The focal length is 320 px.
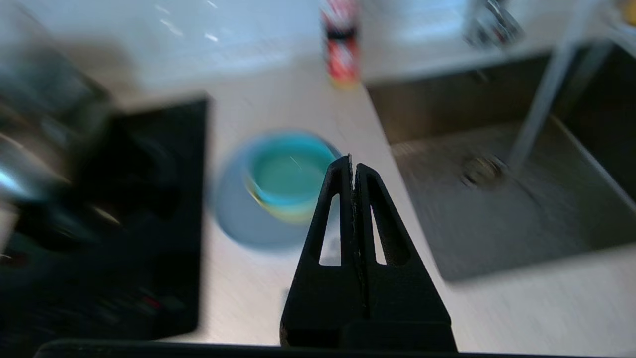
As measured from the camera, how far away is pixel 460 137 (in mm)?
801

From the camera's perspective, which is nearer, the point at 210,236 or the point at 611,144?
the point at 210,236

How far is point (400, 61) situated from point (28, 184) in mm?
656

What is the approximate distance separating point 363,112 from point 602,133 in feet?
1.803

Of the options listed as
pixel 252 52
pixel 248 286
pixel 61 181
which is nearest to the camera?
pixel 248 286

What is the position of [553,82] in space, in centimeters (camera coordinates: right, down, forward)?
(51.1, -22.6, 71.2)

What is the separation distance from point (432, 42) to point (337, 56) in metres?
0.253

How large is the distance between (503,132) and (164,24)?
0.781m

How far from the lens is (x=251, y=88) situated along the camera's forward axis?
0.612 meters

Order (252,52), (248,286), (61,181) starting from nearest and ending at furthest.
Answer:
(248,286) < (61,181) < (252,52)

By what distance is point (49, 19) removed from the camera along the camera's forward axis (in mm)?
528

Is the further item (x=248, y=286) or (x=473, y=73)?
(x=473, y=73)

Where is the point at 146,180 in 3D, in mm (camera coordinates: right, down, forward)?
(-271, -6, 504)

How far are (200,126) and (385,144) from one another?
0.314 metres

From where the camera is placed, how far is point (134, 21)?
552 millimetres

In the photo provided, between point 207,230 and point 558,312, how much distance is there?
1.417 ft

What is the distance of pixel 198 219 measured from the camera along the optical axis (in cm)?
45.7

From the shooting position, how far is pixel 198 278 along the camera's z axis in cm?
40.9

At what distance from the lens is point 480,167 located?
2.488 ft

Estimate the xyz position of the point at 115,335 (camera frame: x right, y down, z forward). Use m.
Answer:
(-0.240, 0.176, 0.377)

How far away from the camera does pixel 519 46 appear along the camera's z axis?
653 mm

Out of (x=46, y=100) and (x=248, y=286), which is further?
(x=46, y=100)

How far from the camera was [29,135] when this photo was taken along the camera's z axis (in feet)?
1.569
